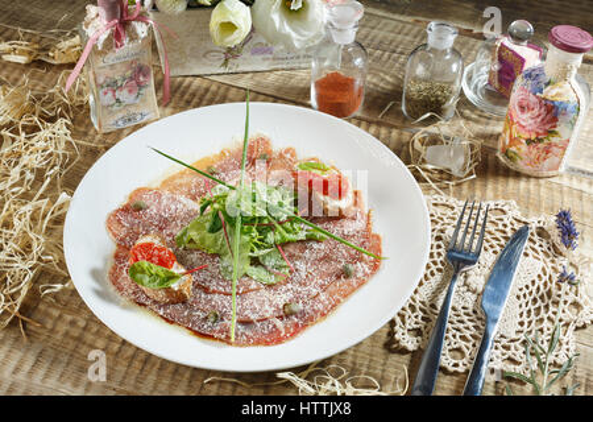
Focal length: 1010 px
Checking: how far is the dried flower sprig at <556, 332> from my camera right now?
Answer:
0.792 m.
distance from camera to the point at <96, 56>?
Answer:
0.916 m.
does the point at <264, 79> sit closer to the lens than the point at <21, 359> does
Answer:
No.
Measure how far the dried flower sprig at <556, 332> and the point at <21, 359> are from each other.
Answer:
0.418 m.
